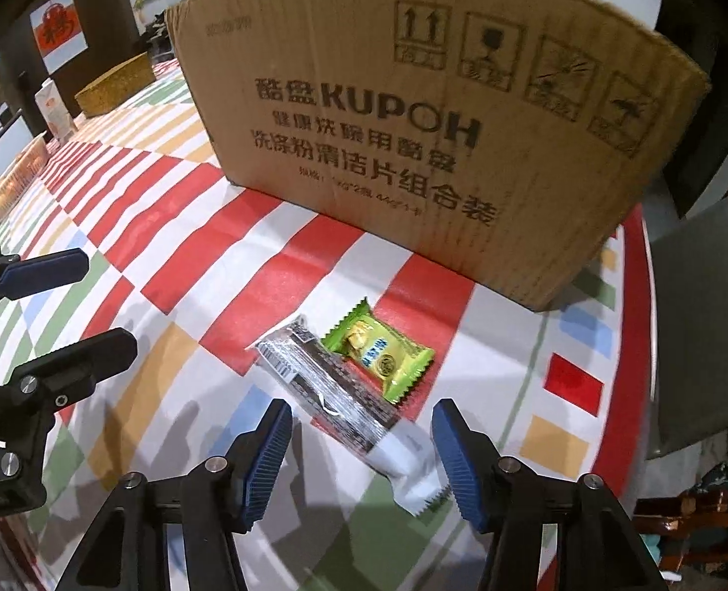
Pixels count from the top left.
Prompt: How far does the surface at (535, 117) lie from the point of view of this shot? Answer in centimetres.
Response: 7.1

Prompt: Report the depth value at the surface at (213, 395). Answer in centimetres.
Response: 13.2

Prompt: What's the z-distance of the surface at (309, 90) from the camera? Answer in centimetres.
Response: 10.6

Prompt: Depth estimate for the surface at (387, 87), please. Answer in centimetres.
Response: 9.1

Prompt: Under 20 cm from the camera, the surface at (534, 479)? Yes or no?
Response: yes

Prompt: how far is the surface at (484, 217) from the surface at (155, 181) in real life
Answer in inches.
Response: 10.9

